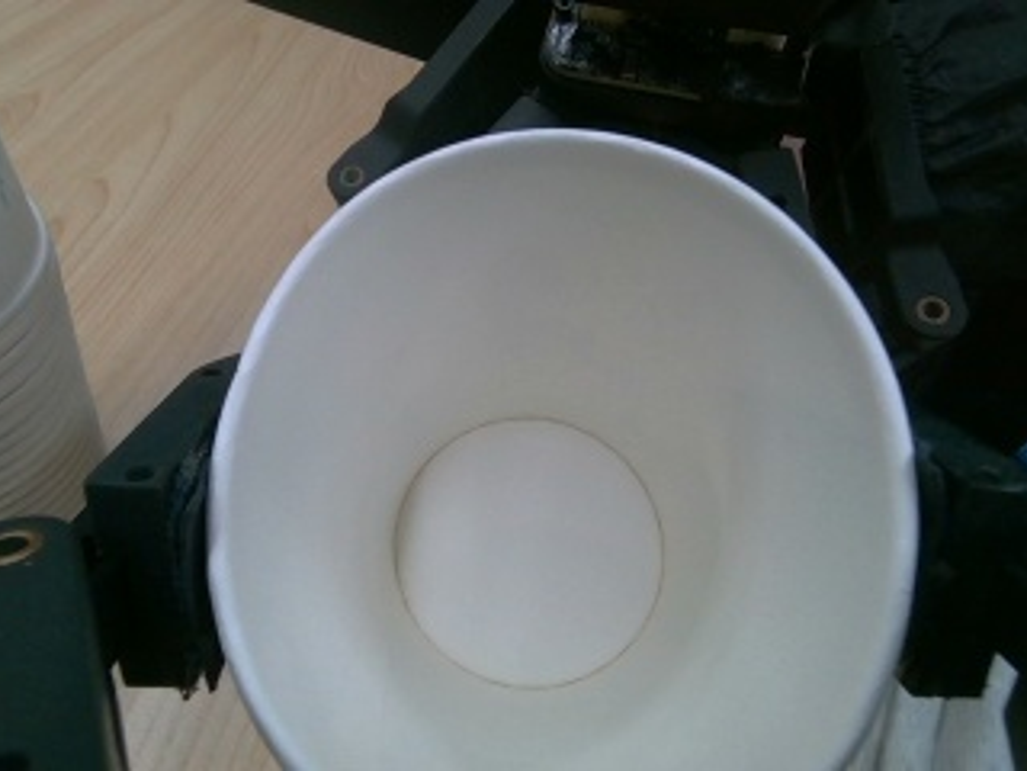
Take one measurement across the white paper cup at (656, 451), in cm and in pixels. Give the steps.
Physical size: about 6.9 cm
Edge pixels: (216, 451), (909, 451)
Apparent size = 909 - 216 = 693 px
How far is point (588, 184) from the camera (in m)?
0.08
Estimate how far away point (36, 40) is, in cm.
38.6
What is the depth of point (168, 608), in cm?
6.9
